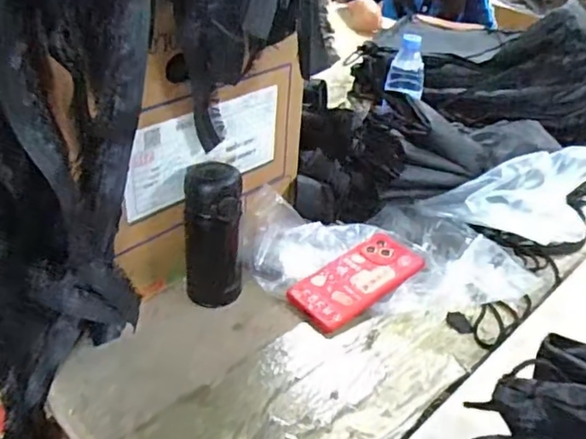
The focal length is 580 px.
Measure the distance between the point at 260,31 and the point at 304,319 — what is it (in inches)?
12.34

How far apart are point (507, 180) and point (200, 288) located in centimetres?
41.4

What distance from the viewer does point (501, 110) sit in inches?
39.37

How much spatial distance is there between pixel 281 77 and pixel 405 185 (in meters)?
0.225

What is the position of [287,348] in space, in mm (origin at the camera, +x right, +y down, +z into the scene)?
(-6, 136, 611)

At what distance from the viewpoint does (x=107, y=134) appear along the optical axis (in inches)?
19.10

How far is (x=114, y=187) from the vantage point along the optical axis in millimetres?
507

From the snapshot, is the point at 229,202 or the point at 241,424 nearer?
the point at 241,424

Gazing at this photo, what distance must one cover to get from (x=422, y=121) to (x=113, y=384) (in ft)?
1.605

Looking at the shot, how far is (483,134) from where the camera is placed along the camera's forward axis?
86.2 cm

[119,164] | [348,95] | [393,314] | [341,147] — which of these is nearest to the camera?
[119,164]

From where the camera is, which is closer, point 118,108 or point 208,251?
point 118,108

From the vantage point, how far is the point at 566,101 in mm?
964

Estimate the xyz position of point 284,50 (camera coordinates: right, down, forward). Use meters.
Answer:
(-0.010, -0.187, 0.634)

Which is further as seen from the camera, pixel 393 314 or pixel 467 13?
pixel 467 13

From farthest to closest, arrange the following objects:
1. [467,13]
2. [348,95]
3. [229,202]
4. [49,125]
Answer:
1. [467,13]
2. [348,95]
3. [229,202]
4. [49,125]

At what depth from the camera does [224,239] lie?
2.006ft

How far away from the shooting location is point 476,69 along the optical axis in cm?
102.7

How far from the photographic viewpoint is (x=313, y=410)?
0.548m

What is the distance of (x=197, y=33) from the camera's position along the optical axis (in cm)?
52.2

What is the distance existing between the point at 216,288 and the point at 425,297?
0.791ft

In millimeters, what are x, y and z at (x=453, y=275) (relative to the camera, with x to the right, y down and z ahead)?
(186, 65, 677)

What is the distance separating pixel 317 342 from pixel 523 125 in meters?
0.493
